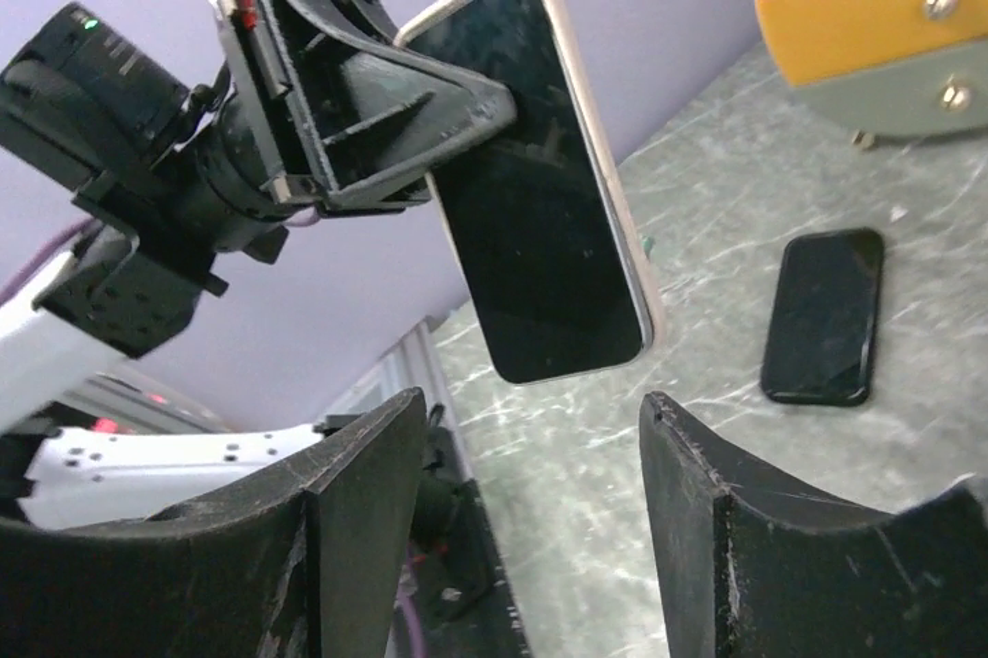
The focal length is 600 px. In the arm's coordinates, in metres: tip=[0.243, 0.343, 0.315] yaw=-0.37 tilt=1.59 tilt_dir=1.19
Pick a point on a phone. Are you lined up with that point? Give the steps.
Phone: pixel (822, 328)
Spot straight below the gripper: (860, 649)
Offset right in the image ≈ 0.043 m (as if seen from straight overhead; perspective puts the point's pixel left of the landing spot)
Offset up in the image ≈ 0.208 m
Image right, in the arm's axes = (cos(yaw), sin(yaw)) = (cos(-0.37), sin(-0.37)) = (0.932, -0.362)
Image up, in the arm's axes = (-sin(yaw), cos(yaw)) = (0.362, 0.932)
Move = offset right × image right + offset up × image up = 0.043 × (0.932, -0.362) + 0.208 × (0.362, 0.932) = (0.115, 0.178) m
Target = tip + move = (0.243, 0.343) + (0.115, 0.178) = (0.358, 0.521) m
Length of the move = √(0.115² + 0.178²) = 0.212 m
Lined up (within 0.02 m)? 0.212 ≥ 0.02, so no
